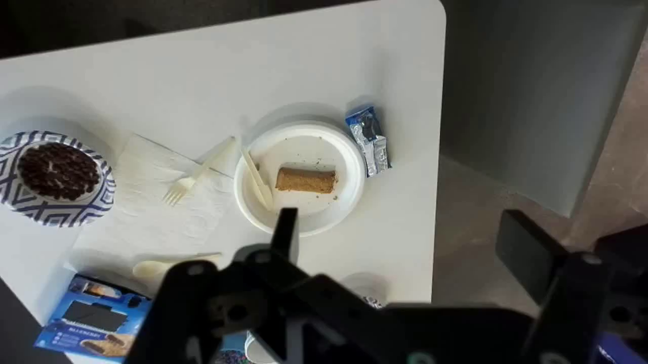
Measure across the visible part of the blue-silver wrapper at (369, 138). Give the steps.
Real size ≈ 11.8 cm
Opposite edges: (357, 108), (382, 172)
Size in pixels = √((382 − 357)² + (172 − 108)²) = 69 px
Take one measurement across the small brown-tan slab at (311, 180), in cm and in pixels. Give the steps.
Real size ≈ 10.0 cm
Opposite edges: (276, 178), (335, 182)
Size in pixels = √((335 − 276)² + (182 − 178)²) = 59 px
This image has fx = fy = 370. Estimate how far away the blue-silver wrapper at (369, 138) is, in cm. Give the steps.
Distance = focal length × real size ÷ size in pixels = 370 × 11.8 ÷ 69 = 63.3 cm
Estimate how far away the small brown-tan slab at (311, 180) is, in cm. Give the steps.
Distance = focal length × real size ÷ size in pixels = 370 × 10.0 ÷ 59 = 62.7 cm
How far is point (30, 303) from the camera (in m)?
0.642
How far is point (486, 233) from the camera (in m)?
1.853
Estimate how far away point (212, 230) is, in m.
0.644
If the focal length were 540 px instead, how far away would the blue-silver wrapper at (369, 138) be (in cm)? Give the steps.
Distance = focal length × real size ÷ size in pixels = 540 × 11.8 ÷ 69 = 92.3 cm
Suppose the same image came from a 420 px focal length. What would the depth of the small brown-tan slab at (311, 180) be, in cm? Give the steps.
Distance = focal length × real size ÷ size in pixels = 420 × 10.0 ÷ 59 = 71.2 cm
